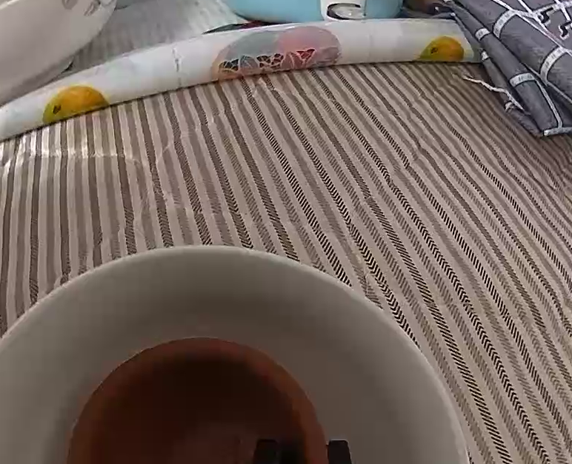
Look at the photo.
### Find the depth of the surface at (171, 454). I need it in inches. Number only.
4.4

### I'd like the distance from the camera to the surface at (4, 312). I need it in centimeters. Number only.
16.7

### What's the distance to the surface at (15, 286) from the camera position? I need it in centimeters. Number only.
17.5

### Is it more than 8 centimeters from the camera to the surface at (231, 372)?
yes

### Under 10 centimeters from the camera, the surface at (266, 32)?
no

